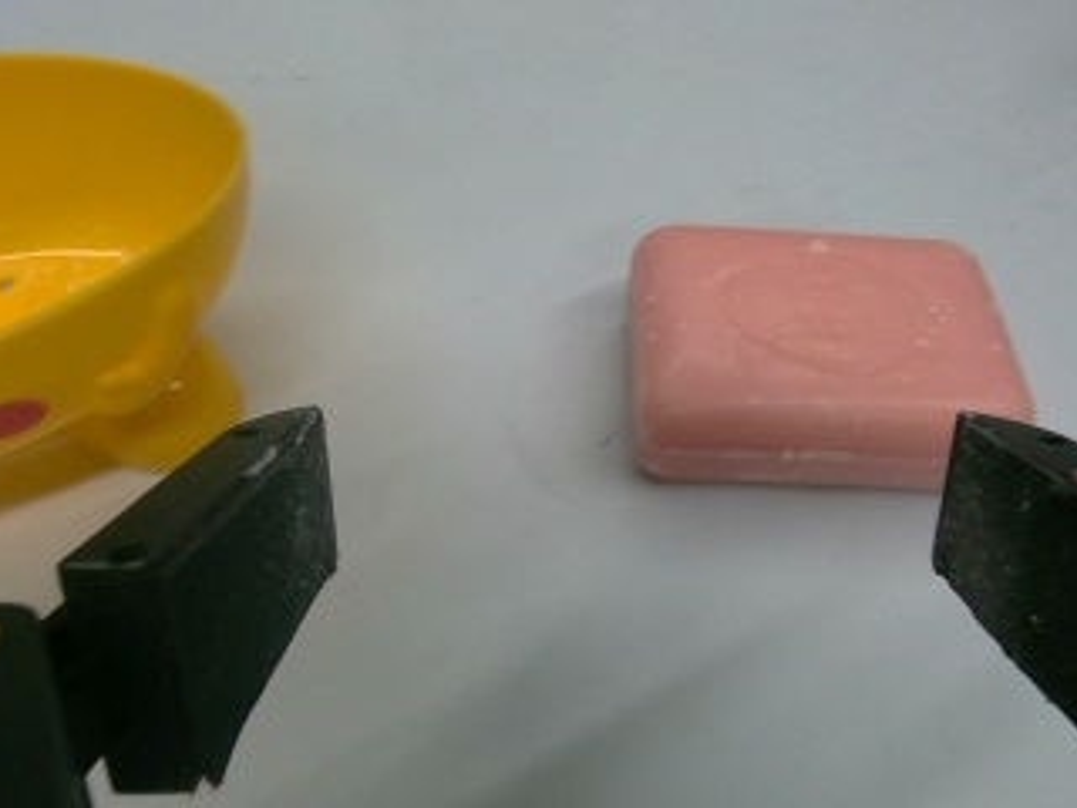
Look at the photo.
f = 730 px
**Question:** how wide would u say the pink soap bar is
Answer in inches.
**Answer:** 2.1 inches

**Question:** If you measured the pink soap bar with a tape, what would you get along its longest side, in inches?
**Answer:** 2.9 inches

